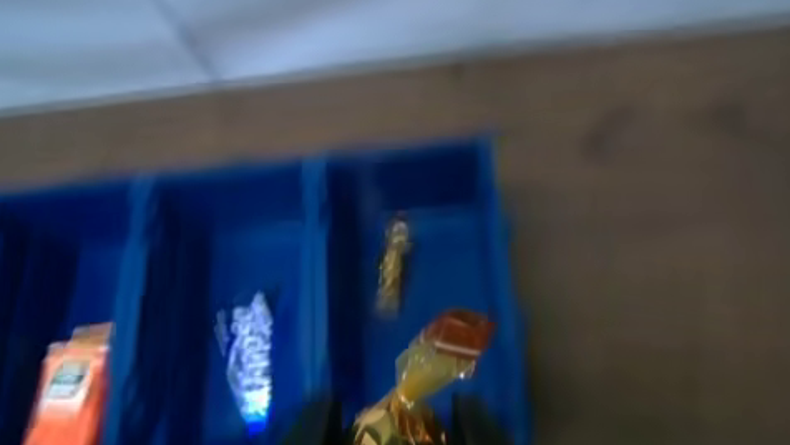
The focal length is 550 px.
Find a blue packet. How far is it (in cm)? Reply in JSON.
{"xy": [244, 332], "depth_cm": 33.6}
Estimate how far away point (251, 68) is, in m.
0.413
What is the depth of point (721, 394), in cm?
30.6
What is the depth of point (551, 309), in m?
0.335
